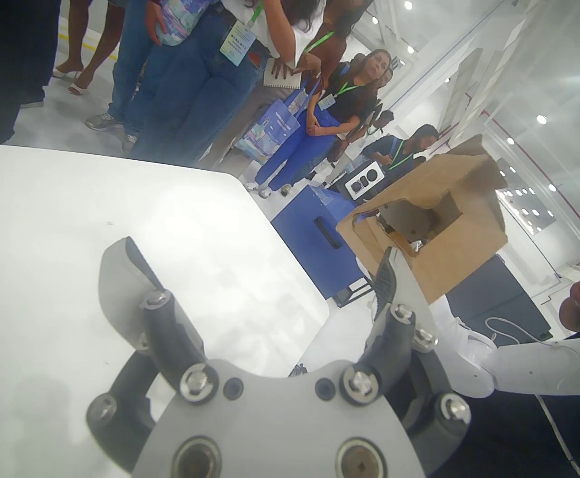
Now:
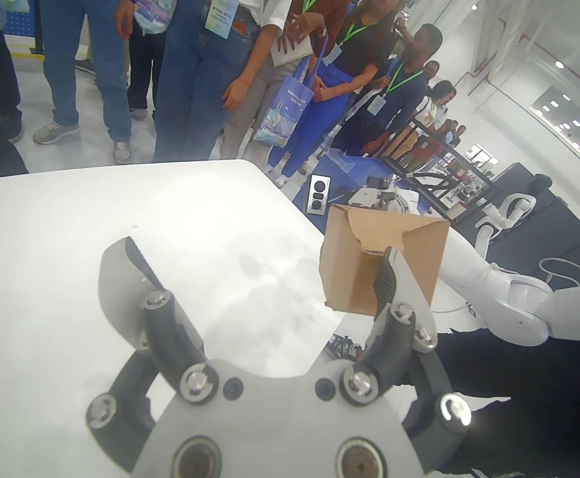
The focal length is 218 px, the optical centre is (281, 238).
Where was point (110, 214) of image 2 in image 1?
[83, 206]
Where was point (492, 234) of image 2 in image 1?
hidden
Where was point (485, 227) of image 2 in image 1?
hidden
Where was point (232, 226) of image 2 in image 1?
[211, 239]
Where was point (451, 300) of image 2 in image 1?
hidden
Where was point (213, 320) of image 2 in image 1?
hidden
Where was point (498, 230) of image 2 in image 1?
hidden
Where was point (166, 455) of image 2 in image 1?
on the gripper
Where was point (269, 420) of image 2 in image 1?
on the gripper
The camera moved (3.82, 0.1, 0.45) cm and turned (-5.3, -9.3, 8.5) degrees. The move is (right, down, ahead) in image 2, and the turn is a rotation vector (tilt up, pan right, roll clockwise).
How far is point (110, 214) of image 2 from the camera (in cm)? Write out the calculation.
In image 1: (83, 206)
Lens distortion: too large to triangulate
Estimated depth ≈ 40.1 cm
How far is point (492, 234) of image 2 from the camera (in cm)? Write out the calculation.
In image 1: hidden, so can't triangulate
Estimated depth ≈ 259.2 cm
